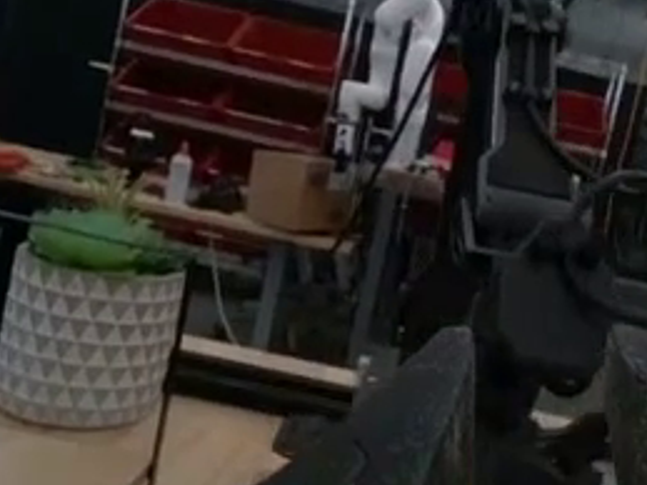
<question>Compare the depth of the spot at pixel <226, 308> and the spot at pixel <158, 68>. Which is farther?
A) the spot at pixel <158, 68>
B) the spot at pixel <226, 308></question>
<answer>A</answer>
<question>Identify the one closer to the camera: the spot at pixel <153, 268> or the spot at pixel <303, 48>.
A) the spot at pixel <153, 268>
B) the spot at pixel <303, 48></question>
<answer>A</answer>
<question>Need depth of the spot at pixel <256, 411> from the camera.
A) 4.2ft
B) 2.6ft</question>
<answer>B</answer>
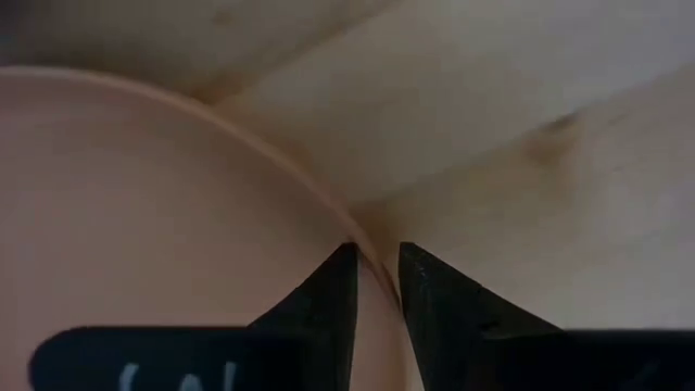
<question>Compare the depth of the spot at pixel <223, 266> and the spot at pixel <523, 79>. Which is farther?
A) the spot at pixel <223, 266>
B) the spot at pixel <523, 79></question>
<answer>A</answer>
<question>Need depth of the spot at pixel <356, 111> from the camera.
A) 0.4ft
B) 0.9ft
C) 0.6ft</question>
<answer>A</answer>
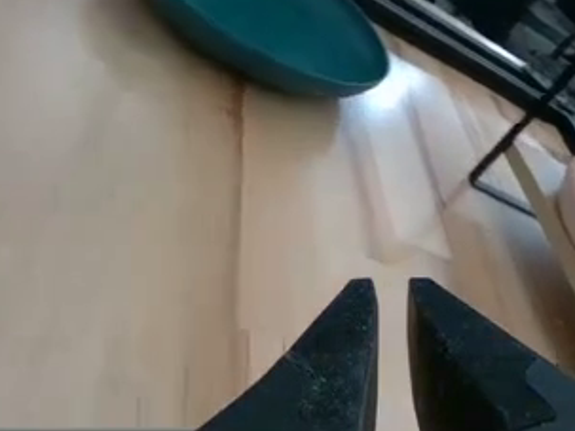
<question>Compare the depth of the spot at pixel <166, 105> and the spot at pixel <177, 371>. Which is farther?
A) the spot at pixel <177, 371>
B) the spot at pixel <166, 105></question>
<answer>B</answer>
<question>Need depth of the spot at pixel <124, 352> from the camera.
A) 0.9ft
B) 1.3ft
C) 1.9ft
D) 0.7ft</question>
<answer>D</answer>
